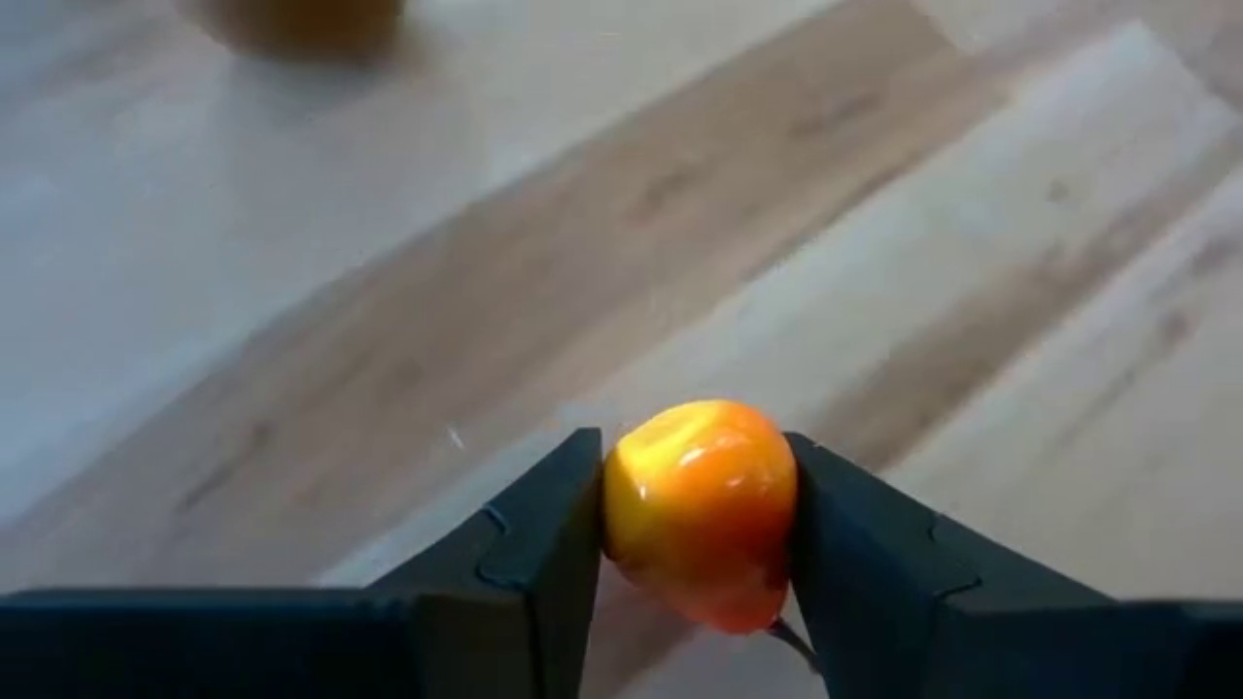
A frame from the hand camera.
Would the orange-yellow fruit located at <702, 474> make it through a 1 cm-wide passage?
No

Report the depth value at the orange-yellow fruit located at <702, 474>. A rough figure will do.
Around 8 cm

